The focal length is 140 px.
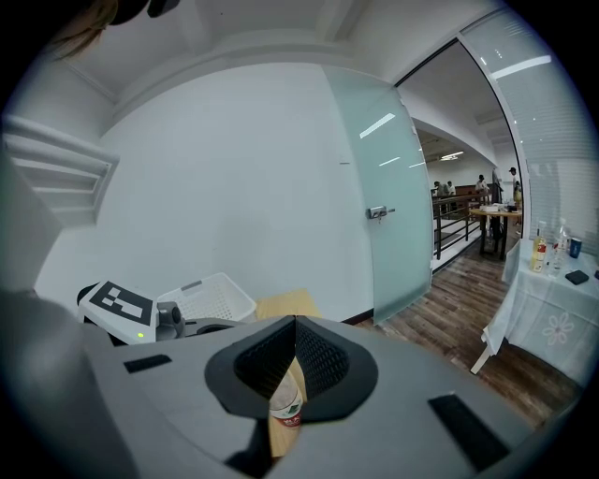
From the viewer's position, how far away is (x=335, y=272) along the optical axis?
1.084 m

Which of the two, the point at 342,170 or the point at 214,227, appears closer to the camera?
the point at 214,227

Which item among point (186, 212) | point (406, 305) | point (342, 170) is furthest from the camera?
point (406, 305)

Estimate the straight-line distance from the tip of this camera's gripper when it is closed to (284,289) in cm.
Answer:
96.1

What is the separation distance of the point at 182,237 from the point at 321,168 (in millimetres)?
1095

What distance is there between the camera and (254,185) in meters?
0.866

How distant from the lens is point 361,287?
1167mm

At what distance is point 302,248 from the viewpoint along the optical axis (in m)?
0.998

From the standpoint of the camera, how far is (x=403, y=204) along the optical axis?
1.001 m

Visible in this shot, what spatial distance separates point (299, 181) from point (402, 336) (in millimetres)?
1489

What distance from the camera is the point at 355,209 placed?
1.030 m

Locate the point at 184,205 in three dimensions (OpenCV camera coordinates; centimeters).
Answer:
(-76.6, -26.4, 78.9)

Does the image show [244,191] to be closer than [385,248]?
Yes

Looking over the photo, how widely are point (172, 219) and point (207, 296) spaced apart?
0.712 meters

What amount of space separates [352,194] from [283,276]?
31.90 inches

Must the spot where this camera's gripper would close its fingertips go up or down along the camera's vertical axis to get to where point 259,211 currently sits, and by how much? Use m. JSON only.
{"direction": "up", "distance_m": 0.267}

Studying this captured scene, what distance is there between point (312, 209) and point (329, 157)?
0.416 m

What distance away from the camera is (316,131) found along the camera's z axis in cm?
87.5

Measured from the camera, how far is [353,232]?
105.8 centimetres

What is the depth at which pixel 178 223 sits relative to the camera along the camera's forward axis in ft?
2.617

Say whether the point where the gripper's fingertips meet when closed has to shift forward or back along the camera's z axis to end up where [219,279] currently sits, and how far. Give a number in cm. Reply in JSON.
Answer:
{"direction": "forward", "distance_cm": 40.1}

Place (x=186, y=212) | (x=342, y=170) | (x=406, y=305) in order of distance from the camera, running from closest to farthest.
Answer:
(x=186, y=212)
(x=342, y=170)
(x=406, y=305)

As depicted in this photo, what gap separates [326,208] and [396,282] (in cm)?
90.4

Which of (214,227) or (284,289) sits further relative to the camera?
(284,289)

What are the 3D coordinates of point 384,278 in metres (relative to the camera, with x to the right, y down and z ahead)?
(0.713, 0.282, 1.044)

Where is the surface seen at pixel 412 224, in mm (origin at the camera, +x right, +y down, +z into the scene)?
(1014, -171, 1045)

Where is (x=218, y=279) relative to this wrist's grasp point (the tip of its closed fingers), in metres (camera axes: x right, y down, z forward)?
(-0.305, 0.085, 0.399)
